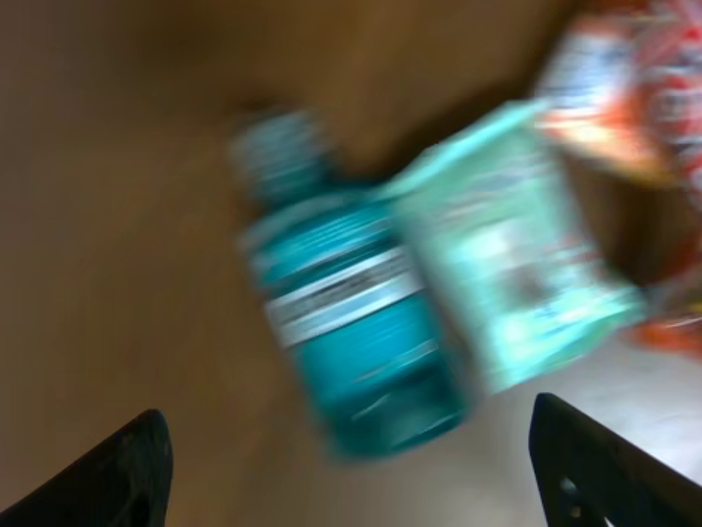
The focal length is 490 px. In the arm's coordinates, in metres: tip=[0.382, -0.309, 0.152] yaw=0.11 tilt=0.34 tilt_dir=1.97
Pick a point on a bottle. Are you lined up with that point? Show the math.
Bottle: at (351, 324)
Spot straight below the gripper: (368, 312)
Error right in the picture ≈ -0.008 m
Error up in the picture ≈ -0.006 m
Picture right, in the arm's axes = (cos(yaw), sin(yaw)) = (cos(0.11), sin(0.11)) = (0.994, 0.110)
Picture up, in the arm's axes = (-sin(yaw), cos(yaw)) = (-0.110, 0.994)
Move = error right * picture right + error up * picture up = -0.008 * (0.994, 0.110) + (-0.006) * (-0.110, 0.994) = (-0.007, -0.007) m
Target = tip + move = (0.382, -0.309) + (-0.007, -0.007) = (0.375, -0.316) m
Distance to move = sqrt((-0.007)^2 + (-0.007)^2) = 0.010 m
Lined up (within 0.02 m)? 0.010 < 0.02, so yes
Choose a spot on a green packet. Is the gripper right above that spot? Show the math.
Green packet: at (514, 270)
Spot straight below the gripper: (368, 312)
Error right in the picture ≈ 0.067 m
Error up in the picture ≈ 0.021 m
Picture right, in the arm's axes = (cos(yaw), sin(yaw)) = (cos(0.11), sin(0.11)) = (0.994, 0.110)
Picture up, in the arm's axes = (-sin(yaw), cos(yaw)) = (-0.110, 0.994)
Move = error right * picture right + error up * picture up = 0.067 * (0.994, 0.110) + 0.021 * (-0.110, 0.994) = (0.064, 0.028) m
Target = tip + move = (0.382, -0.309) + (0.064, 0.028) = (0.446, -0.281) m
Distance to move = sqrt(0.064^2 + 0.028^2) = 0.070 m
Lined up (within 0.02 m)? 0.070 >= 0.02, so no
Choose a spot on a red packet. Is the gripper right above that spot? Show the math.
Red packet: at (680, 165)
Spot straight below the gripper: (368, 312)
Error right in the picture ≈ 0.145 m
Error up in the picture ≈ 0.070 m
Picture right, in the arm's axes = (cos(yaw), sin(yaw)) = (cos(0.11), sin(0.11)) = (0.994, 0.110)
Picture up, in the arm's axes = (-sin(yaw), cos(yaw)) = (-0.110, 0.994)
Move = error right * picture right + error up * picture up = 0.145 * (0.994, 0.110) + 0.070 * (-0.110, 0.994) = (0.136, 0.086) m
Target = tip + move = (0.382, -0.309) + (0.136, 0.086) = (0.518, -0.223) m
Distance to move = sqrt(0.136^2 + 0.086^2) = 0.161 m
Lined up (within 0.02 m)? 0.161 >= 0.02, so no
